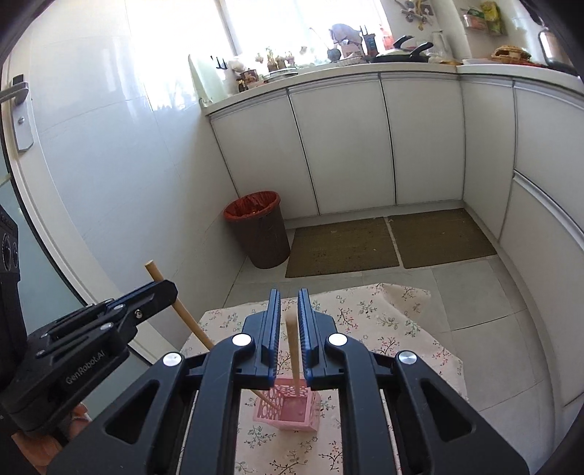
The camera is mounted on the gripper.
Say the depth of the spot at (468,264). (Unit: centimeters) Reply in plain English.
Close to 70.7 cm.

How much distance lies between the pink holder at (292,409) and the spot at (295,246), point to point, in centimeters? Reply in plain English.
It comes to 87.2 cm.

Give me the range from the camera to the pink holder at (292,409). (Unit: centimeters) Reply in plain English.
Depth: 31.0 cm.

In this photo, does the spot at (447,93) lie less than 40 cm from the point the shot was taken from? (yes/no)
No

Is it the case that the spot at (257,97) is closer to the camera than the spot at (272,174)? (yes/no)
Yes

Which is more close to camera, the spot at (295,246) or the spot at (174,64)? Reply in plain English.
The nearer one is the spot at (174,64).

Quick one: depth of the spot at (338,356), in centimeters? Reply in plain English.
I'd estimate 7.2 cm.

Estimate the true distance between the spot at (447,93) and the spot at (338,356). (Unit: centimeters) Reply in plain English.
Around 112.7 cm.

